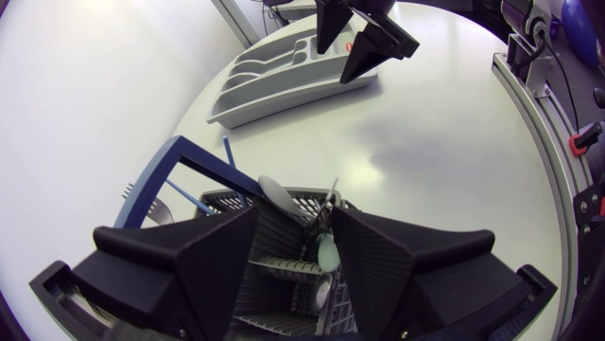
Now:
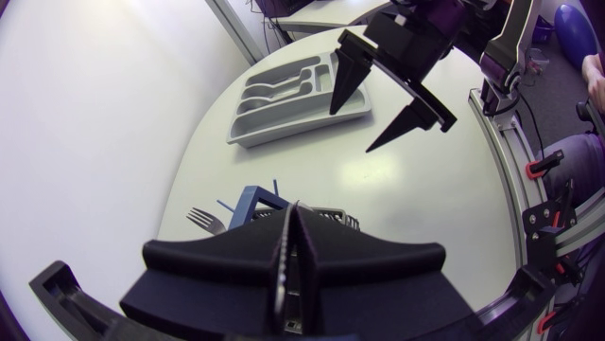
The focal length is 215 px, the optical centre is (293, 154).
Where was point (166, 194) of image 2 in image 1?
hidden
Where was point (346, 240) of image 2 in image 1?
on the gripper
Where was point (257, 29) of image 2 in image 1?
[257, 18]
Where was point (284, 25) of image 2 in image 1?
[284, 11]
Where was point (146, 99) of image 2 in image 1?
[131, 82]
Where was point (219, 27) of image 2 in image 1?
[216, 14]
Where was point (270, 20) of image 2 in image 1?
[270, 8]
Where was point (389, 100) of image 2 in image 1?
[398, 68]
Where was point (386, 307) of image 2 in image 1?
on the gripper
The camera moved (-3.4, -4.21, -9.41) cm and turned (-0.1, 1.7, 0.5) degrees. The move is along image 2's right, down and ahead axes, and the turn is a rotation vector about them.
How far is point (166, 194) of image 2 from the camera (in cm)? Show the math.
Match in image 1: hidden, so can't triangulate
Depth ≈ 63.6 cm
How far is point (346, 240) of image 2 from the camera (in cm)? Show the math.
Match in image 1: it moves with the camera, so can't triangulate
Depth ≈ 5.6 cm
